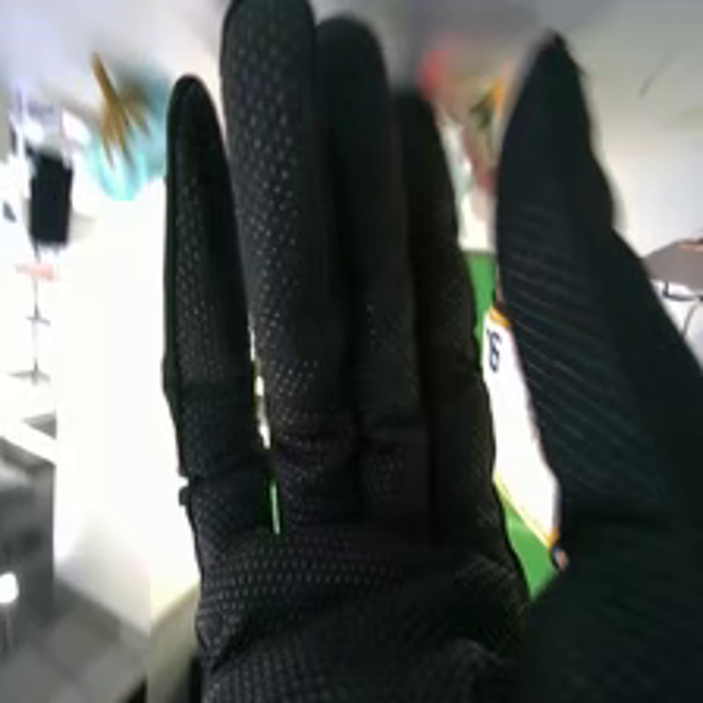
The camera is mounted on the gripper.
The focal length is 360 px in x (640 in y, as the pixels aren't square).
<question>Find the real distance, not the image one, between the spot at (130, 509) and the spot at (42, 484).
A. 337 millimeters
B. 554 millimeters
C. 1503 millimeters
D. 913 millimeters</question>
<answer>D</answer>
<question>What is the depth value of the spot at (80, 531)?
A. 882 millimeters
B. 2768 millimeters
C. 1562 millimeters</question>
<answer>B</answer>
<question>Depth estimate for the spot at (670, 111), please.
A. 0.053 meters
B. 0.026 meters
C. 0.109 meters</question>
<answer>C</answer>
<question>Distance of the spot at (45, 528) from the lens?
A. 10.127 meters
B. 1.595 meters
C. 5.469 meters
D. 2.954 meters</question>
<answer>D</answer>
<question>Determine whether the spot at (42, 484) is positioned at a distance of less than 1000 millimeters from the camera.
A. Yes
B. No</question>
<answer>B</answer>
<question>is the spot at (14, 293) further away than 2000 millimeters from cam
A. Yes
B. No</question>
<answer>A</answer>
